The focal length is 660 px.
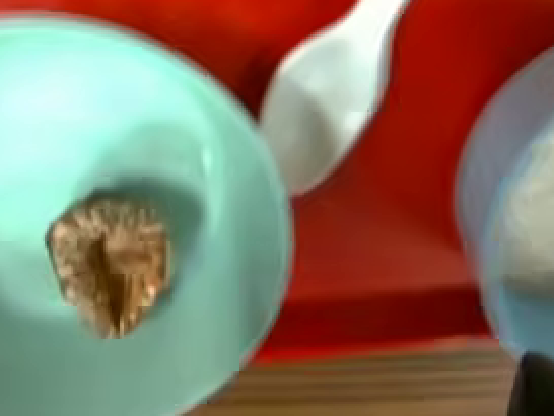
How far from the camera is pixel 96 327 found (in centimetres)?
19.6

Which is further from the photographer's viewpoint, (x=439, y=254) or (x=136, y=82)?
(x=439, y=254)

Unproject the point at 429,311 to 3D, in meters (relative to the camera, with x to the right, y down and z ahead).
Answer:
(0.054, 0.036, 0.241)

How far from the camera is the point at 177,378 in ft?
0.635

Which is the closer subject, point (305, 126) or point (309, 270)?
point (305, 126)

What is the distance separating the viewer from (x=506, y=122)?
0.646ft

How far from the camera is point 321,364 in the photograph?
0.843 feet

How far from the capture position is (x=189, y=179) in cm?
20.2

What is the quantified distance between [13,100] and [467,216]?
0.139m

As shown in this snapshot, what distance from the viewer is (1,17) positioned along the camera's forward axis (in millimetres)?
176

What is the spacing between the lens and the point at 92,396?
7.72 inches

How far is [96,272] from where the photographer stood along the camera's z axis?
0.620ft

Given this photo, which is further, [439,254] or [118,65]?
[439,254]

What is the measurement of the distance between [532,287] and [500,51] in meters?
0.082

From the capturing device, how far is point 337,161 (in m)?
0.209

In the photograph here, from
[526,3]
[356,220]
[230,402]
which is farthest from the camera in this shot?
[230,402]

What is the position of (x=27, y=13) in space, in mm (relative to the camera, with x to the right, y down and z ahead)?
(-70, -55, 177)

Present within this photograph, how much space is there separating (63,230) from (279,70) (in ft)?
0.250

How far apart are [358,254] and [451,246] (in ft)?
0.112

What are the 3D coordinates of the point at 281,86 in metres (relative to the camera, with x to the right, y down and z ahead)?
(0.001, -0.036, 0.192)

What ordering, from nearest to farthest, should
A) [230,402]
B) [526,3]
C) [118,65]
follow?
[118,65] → [526,3] → [230,402]

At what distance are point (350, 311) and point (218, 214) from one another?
0.215 ft
